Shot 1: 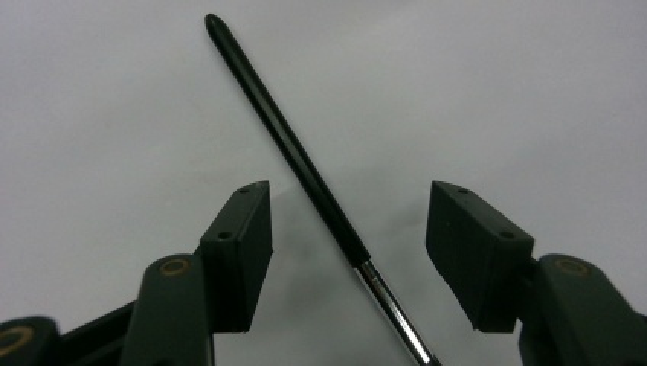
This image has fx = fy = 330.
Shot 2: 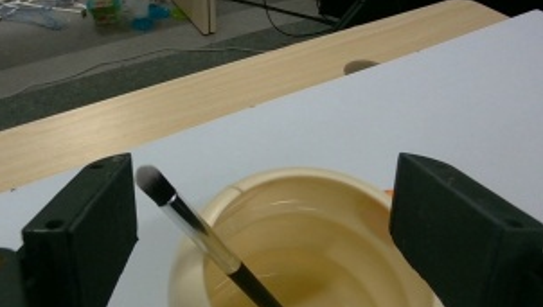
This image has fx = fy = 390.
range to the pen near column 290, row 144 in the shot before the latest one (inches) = 5
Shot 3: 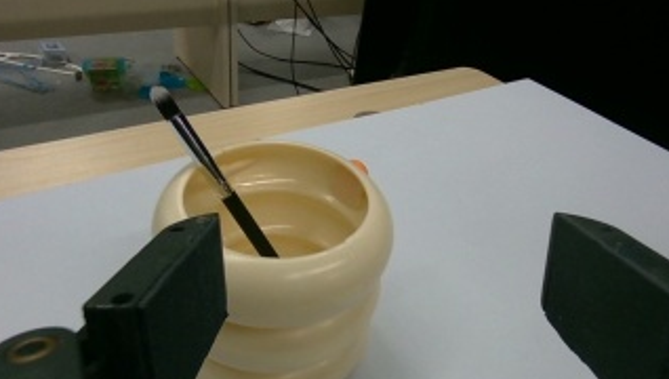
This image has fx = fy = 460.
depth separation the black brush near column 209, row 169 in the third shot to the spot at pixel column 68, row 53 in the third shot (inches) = 70
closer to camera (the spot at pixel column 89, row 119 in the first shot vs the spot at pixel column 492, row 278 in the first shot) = spot at pixel column 492, row 278 in the first shot
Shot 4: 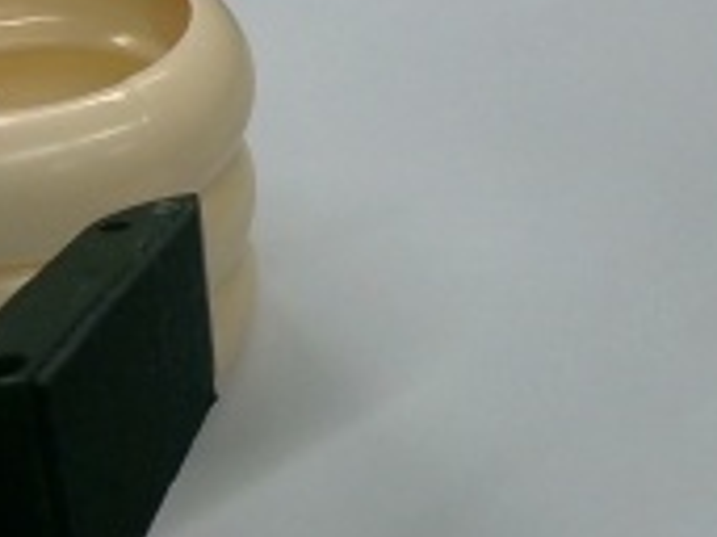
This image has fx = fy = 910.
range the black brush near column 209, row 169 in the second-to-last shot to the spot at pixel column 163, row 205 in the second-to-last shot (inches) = 1
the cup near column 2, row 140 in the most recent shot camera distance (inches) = 7
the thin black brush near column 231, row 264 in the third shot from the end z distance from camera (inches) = 5
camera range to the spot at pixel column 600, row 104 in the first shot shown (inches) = 5
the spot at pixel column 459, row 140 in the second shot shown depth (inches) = 13
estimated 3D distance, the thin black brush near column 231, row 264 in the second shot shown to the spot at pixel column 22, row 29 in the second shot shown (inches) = 77
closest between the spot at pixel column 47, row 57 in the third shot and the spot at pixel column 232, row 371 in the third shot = spot at pixel column 232, row 371 in the third shot
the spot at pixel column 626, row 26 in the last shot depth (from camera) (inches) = 17
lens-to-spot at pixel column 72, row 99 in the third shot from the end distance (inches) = 53
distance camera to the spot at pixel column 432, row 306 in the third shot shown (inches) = 11
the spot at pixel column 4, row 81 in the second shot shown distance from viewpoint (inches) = 55
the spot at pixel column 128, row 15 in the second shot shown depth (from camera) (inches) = 67
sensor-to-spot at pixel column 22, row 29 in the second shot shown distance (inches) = 65
